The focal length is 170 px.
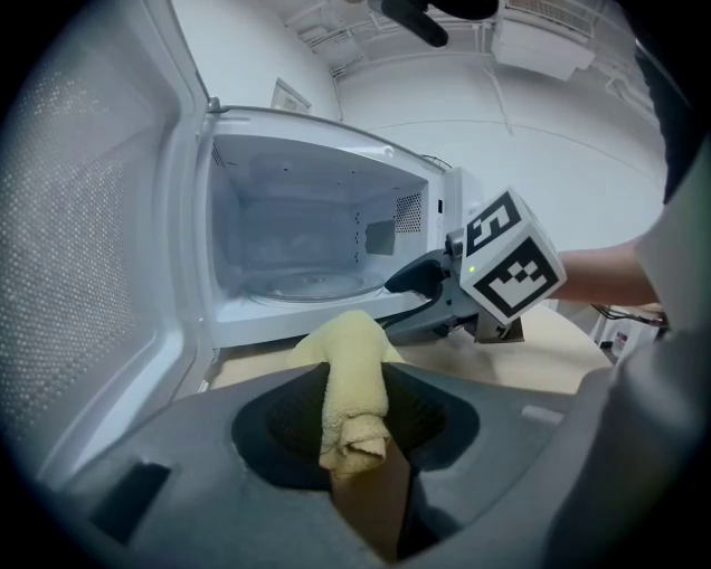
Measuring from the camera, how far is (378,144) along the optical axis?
17.8 centimetres

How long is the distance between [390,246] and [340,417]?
1.000ft

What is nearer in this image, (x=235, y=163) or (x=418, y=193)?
(x=235, y=163)

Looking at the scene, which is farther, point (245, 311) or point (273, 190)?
point (273, 190)

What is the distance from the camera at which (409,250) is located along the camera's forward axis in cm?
28.8

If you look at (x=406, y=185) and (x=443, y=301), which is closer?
(x=443, y=301)

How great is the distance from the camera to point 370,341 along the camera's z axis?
3.94 inches

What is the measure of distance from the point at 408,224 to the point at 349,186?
5.32 inches

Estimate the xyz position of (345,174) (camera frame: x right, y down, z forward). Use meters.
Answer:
(-0.015, -0.175, 0.240)

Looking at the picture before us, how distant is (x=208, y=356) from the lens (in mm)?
118

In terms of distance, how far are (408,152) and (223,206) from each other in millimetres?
269

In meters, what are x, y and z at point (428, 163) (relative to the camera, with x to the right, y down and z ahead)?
(0.118, -0.195, 0.225)

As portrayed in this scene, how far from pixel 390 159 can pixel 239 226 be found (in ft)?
1.08

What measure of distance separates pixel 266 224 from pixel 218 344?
30.6cm

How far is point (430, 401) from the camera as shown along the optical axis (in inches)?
2.43

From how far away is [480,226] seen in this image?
122 millimetres

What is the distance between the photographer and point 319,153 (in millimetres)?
168

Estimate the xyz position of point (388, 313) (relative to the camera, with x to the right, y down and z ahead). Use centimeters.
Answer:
(4.9, 4.4, 24.8)

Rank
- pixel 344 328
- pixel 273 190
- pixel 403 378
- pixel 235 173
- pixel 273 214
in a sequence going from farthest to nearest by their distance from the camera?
pixel 273 214 → pixel 273 190 → pixel 235 173 → pixel 344 328 → pixel 403 378

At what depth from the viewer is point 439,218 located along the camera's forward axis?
0.26 meters

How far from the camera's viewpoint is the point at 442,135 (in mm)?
1163

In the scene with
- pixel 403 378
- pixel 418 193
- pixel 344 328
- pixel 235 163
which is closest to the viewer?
pixel 403 378

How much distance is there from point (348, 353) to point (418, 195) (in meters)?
0.27
